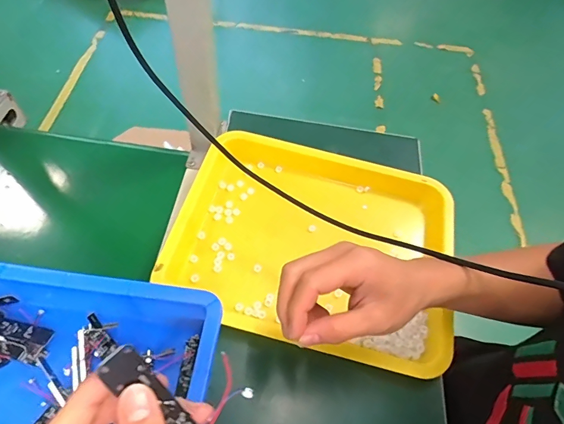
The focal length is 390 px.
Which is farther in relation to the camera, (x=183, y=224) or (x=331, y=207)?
(x=331, y=207)

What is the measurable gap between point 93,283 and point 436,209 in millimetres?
420

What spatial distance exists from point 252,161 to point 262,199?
6.5cm

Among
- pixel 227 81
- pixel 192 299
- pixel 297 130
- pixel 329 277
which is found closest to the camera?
pixel 329 277

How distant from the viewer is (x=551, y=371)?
285 millimetres

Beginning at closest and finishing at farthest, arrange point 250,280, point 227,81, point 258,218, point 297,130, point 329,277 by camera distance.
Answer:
point 329,277, point 250,280, point 258,218, point 297,130, point 227,81

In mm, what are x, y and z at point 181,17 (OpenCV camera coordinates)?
(-102, -196, 389)

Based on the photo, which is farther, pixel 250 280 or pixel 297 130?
pixel 297 130

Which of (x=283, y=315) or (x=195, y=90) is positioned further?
(x=195, y=90)

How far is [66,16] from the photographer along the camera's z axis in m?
2.217

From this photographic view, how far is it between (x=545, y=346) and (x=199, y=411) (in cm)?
26.4

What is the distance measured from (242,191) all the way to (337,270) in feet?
0.885

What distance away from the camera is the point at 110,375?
0.592ft

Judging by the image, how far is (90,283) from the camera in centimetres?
36.6

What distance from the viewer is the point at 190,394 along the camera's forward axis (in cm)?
32.9

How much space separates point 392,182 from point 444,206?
0.074 meters

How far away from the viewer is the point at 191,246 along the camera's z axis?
469mm

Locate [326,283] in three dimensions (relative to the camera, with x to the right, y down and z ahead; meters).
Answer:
(0.031, 0.050, 0.270)

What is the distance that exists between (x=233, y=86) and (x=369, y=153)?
62.27 inches

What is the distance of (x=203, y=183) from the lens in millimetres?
515

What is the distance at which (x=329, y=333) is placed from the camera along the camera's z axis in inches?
10.86

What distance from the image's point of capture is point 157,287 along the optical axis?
368 mm

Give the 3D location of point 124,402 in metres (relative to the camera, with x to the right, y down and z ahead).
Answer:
(-0.072, 0.087, 0.177)
